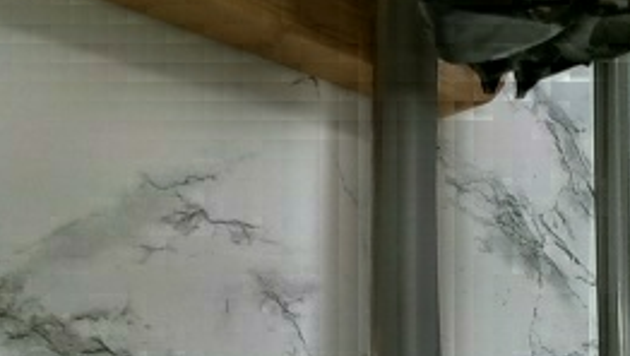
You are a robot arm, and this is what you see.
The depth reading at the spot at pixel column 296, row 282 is 0.205 m.
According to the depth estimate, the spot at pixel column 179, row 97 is 0.195 m from the camera.
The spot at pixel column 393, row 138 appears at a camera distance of 0.190 m.
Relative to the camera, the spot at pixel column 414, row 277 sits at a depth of 0.178 m.
